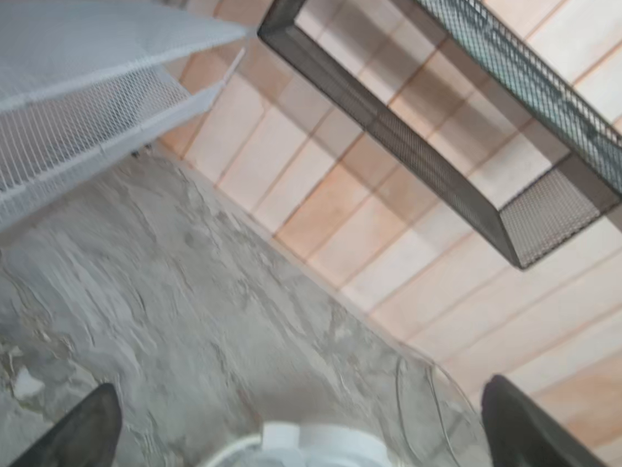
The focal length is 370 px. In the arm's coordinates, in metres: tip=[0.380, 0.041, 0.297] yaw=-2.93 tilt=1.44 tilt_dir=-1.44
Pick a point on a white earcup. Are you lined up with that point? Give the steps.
White earcup: at (326, 452)
Where the gripper would land if it went straight down: below the picture
Offset right in the picture ≈ 0.172 m
Offset up in the picture ≈ 0.092 m
Picture right, in the arm's axes = (cos(yaw), sin(yaw)) = (cos(-2.93), sin(-2.93)) = (-0.978, -0.210)
Picture up, in the arm's axes = (-sin(yaw), cos(yaw)) = (0.210, -0.978)
Move = offset right × picture right + offset up × picture up = 0.172 × (-0.978, -0.210) + 0.092 × (0.210, -0.978) = (-0.149, -0.126) m
New position = tip + move = (0.380, 0.041) + (-0.149, -0.126) = (0.231, -0.085) m
Length of the move = √((-0.149)² + (-0.126)²) = 0.195 m
Lined up (within 0.02 m)? 0.195 ≥ 0.02, so no
